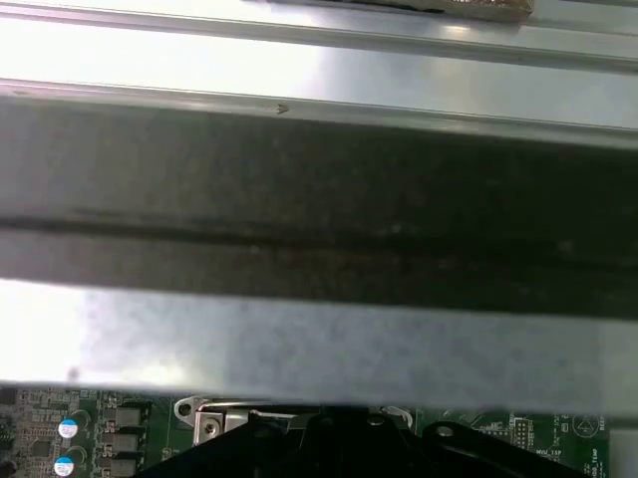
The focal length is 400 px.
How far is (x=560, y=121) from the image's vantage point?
0.215 metres

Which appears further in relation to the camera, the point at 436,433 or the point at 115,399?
the point at 115,399

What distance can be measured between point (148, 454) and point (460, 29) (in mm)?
260

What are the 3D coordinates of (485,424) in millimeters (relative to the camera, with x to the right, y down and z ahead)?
(76, 81, 175)

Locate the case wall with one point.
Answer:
(320, 199)

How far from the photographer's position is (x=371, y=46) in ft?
0.699

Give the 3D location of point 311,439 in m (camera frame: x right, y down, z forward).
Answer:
(-0.001, 0.051, 0.102)

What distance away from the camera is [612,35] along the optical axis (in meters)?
0.219

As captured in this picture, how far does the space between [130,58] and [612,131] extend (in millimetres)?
265

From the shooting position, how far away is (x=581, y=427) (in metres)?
0.177

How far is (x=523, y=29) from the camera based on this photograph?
215 mm

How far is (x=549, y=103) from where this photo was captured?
215 millimetres

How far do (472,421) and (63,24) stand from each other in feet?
0.918

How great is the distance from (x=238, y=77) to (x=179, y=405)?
163mm

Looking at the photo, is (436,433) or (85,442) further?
(85,442)

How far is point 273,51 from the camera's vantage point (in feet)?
0.689

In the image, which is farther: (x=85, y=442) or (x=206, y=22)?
(x=206, y=22)

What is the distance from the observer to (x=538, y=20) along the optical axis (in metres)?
0.216
